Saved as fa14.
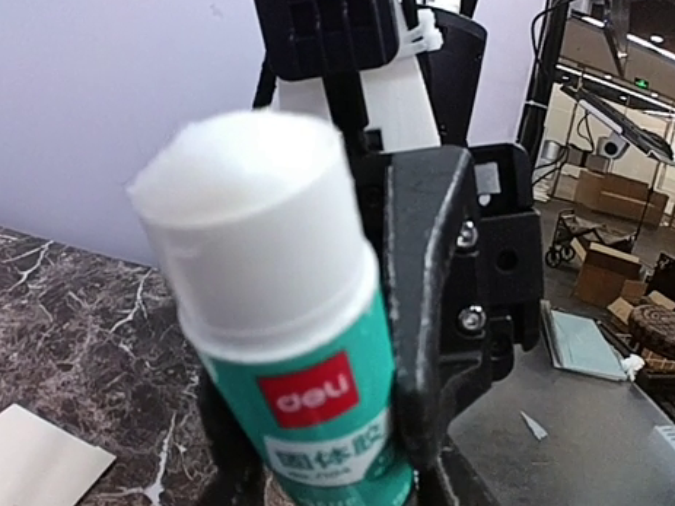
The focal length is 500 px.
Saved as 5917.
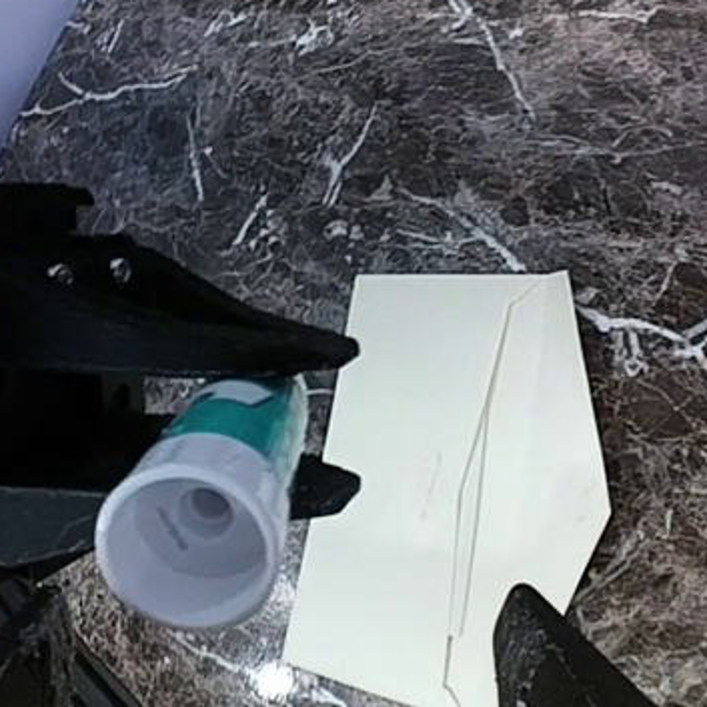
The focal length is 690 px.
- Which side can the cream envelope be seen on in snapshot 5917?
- Right
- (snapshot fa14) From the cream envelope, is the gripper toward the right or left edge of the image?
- Right
